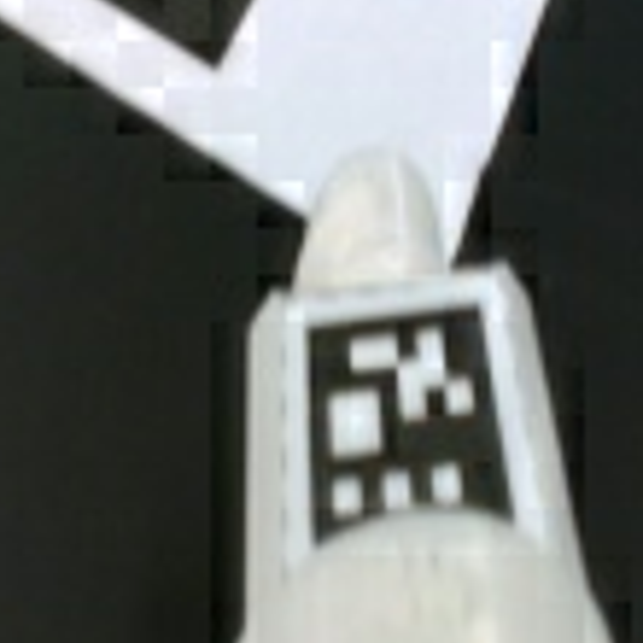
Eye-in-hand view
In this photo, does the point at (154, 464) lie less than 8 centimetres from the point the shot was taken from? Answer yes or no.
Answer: No
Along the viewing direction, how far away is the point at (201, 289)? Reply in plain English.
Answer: Around 15.2 centimetres.
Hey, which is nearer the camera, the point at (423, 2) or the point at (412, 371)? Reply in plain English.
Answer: The point at (412, 371) sits closer.
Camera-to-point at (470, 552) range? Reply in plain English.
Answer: 8.2 centimetres, roughly.
